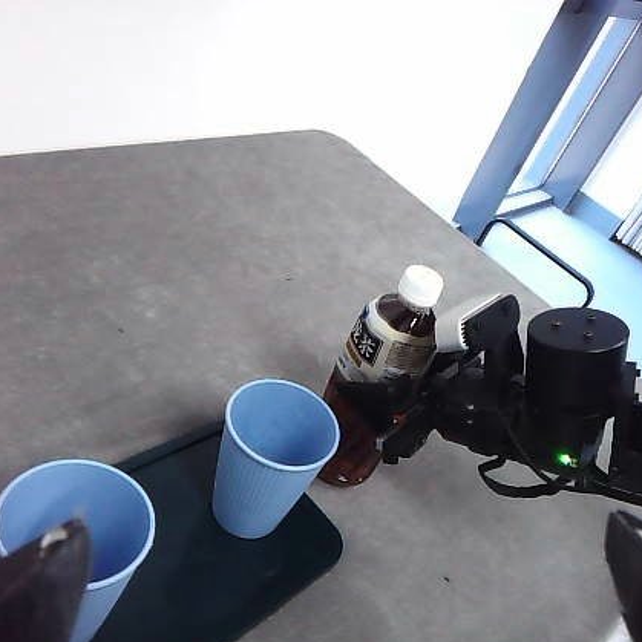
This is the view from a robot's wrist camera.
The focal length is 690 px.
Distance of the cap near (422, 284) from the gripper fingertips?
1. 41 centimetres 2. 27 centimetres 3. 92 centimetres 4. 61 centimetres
1

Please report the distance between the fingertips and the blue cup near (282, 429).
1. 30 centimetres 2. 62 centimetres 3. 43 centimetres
3

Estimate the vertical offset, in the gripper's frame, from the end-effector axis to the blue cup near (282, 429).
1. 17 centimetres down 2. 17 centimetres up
1

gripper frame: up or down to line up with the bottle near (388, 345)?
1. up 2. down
2

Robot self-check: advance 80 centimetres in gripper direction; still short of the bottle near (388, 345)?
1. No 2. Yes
1

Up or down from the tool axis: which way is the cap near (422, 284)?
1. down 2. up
1

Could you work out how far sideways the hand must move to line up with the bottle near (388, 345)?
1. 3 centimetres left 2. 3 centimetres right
2

